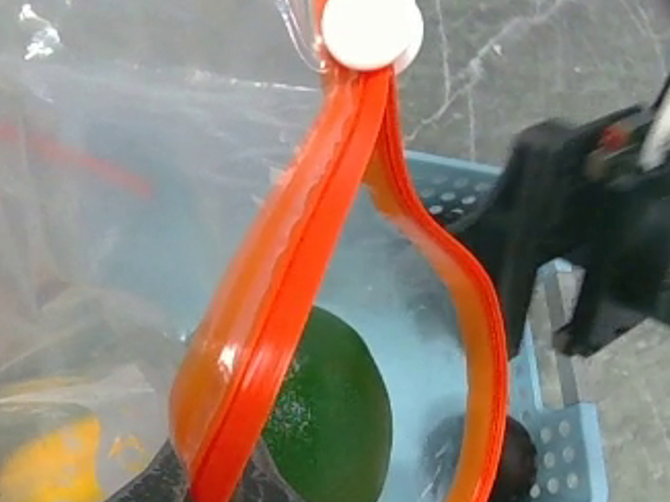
Input: Report the depth value at pixel (543, 348). A rough figure will do.
Output: 510 millimeters.
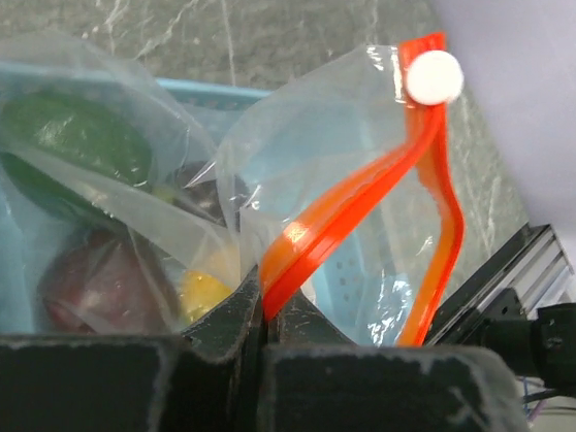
Input: Report the depth value at pixel (89, 204). A rough figure will do.
Output: 265 millimeters.
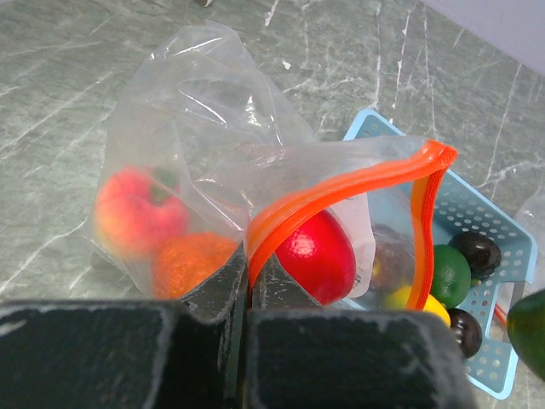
Input: Report the depth value at pixel (497, 242). A rough figure will do.
Output: 448 millimeters.
